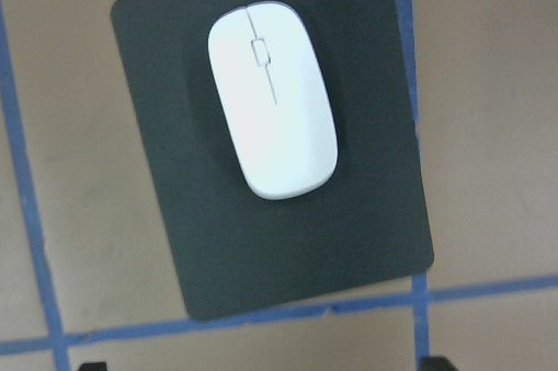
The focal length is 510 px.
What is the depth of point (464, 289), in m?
0.34
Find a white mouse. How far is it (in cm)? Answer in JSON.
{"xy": [268, 77], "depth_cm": 28.9}
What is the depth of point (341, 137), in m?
0.32
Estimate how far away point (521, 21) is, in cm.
30.8
